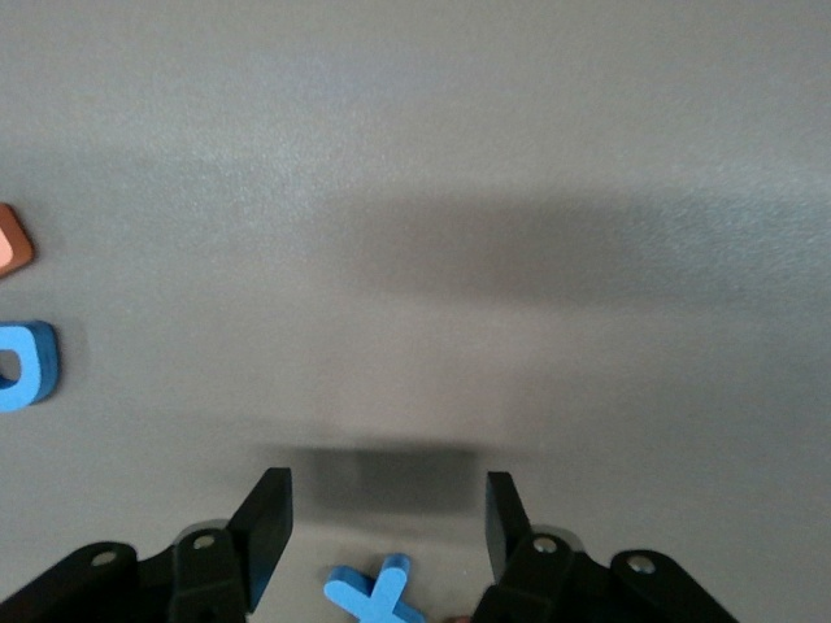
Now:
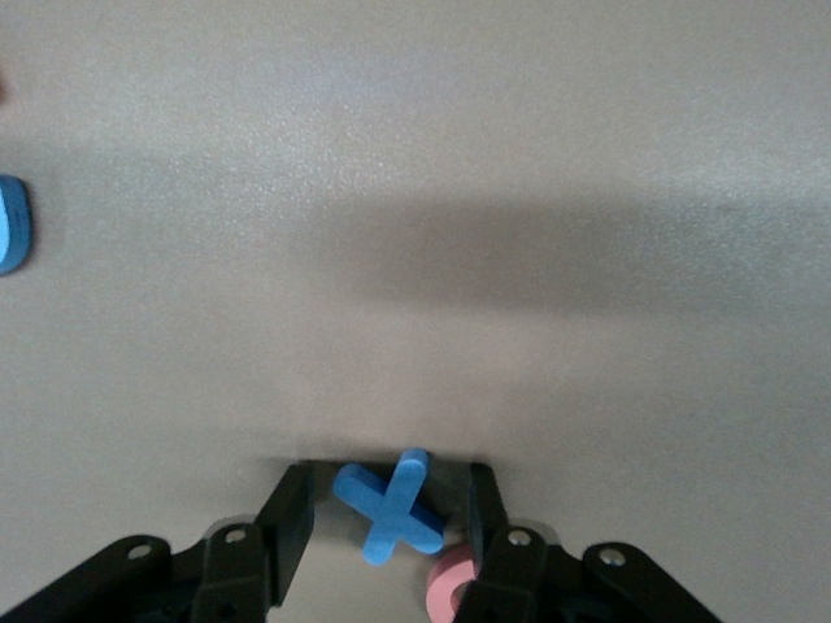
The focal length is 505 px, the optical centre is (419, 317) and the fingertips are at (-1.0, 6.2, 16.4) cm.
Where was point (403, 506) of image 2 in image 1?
[387, 606]
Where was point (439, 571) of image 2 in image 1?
out of view
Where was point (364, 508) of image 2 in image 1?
[351, 607]
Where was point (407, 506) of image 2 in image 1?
[390, 606]
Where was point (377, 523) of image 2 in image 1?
[363, 620]
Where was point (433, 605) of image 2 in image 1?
out of view
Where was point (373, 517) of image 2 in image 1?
[359, 615]
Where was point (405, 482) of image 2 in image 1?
[389, 584]
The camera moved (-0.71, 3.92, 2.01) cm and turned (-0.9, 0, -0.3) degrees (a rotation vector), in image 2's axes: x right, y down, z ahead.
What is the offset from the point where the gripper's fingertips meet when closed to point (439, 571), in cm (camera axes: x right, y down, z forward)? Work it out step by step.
Match in image 1: out of view, so can't triangulate
Depth ≈ 15.4 cm
Right of the camera = (x − centre x) × depth / focal length = (439 − 419) × 15.4 / 505 = 0.6 cm
Down from the camera = (y − centre y) × depth / focal length = (571 − 317) × 15.4 / 505 = 7.7 cm
Offset = (right, down, depth) − fingertips = (0.6, 7.7, 15.4) − (-1.0, 6.2, 16.4) = (1.6, 1.5, -1.0) cm
Would the fingertips close on that exact spot? maybe
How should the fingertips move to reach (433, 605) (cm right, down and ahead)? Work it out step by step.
Match in image 1: out of view, so can't triangulate
Depth ≈ 15.5 cm
Right of the camera = (x − centre x) × depth / focal length = (433 − 419) × 15.5 / 505 = 0.4 cm
Down from the camera = (y − centre y) × depth / focal length = (605 − 317) × 15.5 / 505 = 8.8 cm
Offset = (right, down, depth) − fingertips = (0.4, 8.8, 15.5) − (-1.0, 6.2, 16.4) = (1.4, 2.6, -0.9) cm
Would the fingertips close on that exact spot? no
